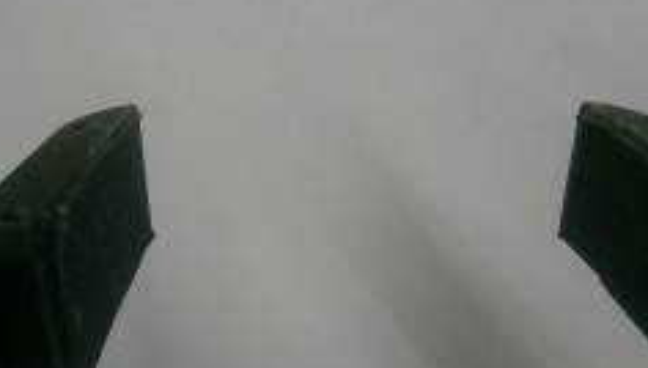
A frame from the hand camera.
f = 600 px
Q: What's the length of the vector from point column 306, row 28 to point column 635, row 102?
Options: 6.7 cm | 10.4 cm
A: 10.4 cm
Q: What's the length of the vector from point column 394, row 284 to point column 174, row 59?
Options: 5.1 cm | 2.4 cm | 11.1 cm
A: 11.1 cm
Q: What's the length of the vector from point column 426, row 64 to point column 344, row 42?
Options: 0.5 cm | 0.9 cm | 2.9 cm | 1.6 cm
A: 2.9 cm
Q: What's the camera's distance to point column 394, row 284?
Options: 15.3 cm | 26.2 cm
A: 15.3 cm
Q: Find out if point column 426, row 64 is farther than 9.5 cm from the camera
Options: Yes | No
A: Yes
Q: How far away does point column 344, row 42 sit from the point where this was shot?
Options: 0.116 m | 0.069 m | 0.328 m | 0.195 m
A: 0.195 m
